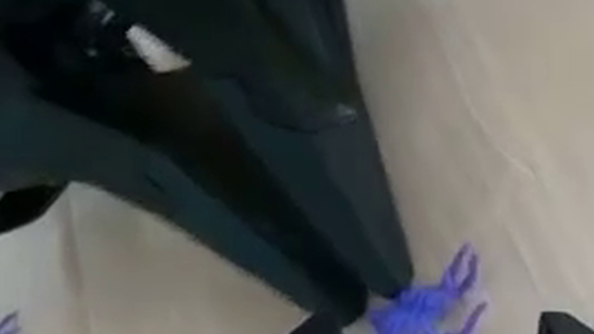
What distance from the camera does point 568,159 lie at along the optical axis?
0.430 ft

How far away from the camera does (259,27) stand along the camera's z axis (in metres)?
0.130

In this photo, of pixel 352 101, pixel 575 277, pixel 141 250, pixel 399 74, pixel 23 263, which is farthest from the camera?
pixel 23 263

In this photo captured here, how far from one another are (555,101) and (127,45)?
0.091 metres

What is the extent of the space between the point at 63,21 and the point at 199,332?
0.076m

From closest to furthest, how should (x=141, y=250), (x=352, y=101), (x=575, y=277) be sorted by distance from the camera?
(x=575, y=277) < (x=352, y=101) < (x=141, y=250)

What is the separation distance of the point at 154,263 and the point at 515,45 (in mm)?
107

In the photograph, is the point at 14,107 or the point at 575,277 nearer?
the point at 575,277

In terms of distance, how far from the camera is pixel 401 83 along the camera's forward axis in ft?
0.534

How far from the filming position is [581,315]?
0.392ft

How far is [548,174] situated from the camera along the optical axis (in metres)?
0.133

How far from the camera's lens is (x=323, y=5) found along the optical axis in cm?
15.1

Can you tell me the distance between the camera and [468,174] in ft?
0.472

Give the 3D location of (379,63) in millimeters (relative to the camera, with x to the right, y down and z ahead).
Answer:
(19, -24, 169)

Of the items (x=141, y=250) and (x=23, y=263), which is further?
(x=23, y=263)

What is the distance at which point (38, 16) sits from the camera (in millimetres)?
141

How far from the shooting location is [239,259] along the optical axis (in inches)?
5.71

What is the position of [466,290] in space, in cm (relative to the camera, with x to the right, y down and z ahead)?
(3.2, 2.4, 13.5)

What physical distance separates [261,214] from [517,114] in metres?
0.055

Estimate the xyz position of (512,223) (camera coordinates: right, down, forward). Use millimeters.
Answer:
(41, 11, 133)

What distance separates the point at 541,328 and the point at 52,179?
0.335 feet

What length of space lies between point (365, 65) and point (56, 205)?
0.115m

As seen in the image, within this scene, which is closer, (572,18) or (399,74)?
(572,18)
